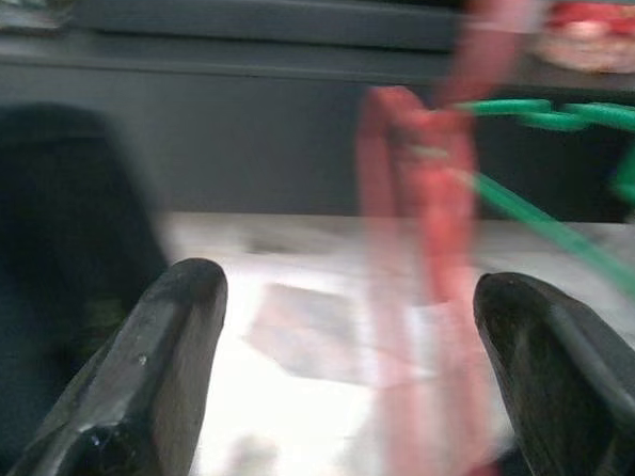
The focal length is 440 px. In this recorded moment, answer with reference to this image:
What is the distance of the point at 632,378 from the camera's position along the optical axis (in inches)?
2.43

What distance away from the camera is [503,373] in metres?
0.09

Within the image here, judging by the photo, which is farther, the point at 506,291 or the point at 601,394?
the point at 506,291

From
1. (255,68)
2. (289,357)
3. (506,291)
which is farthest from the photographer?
(289,357)

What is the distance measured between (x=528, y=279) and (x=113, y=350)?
7.7cm

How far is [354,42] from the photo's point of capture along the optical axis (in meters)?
0.90

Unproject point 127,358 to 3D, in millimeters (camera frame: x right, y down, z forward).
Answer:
(-27, 17, 61)

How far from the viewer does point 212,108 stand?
2.760 feet

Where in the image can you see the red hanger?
(427, 252)

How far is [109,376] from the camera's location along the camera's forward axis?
2.32 inches

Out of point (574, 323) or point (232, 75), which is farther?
point (232, 75)

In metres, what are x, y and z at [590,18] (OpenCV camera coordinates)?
(0.590, -0.474, 0.941)

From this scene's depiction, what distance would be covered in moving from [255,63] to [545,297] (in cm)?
81.6

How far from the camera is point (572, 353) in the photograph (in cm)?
6.7

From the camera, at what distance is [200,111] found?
84.3 cm

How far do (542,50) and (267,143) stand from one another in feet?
2.29

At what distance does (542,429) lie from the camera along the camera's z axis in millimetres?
73

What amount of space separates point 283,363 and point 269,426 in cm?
14.2
